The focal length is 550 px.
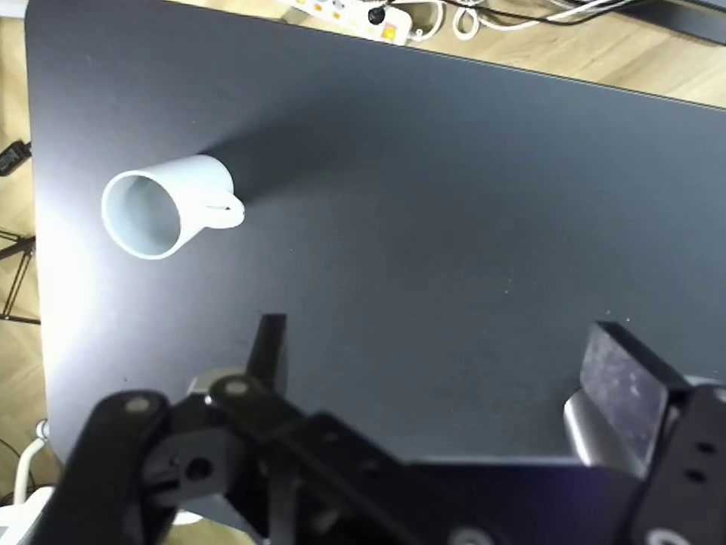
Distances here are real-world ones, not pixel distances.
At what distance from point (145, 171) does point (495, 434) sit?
481 mm

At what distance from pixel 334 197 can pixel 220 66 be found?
17.5 cm

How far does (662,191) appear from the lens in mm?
523

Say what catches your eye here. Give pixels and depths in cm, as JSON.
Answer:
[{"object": "flask", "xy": [593, 429], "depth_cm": 55.6}]

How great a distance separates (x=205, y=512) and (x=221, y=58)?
63.8cm

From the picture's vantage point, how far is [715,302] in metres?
0.551

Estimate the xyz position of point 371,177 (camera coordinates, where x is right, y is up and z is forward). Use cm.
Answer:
(0.8, 9.7, 57.1)

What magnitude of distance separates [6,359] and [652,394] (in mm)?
2258

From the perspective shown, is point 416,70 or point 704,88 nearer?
point 416,70

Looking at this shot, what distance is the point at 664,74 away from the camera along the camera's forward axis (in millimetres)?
1195

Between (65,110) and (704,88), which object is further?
(704,88)

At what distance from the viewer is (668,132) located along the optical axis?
0.503m

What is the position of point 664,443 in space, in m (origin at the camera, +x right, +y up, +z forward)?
(0.051, -0.029, 0.096)

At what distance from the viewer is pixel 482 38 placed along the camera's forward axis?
4.063 feet

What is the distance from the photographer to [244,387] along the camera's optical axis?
114 mm

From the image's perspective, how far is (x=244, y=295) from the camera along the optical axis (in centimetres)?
65.8

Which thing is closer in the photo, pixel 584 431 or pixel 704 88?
pixel 584 431

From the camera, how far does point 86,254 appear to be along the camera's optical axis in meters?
0.683
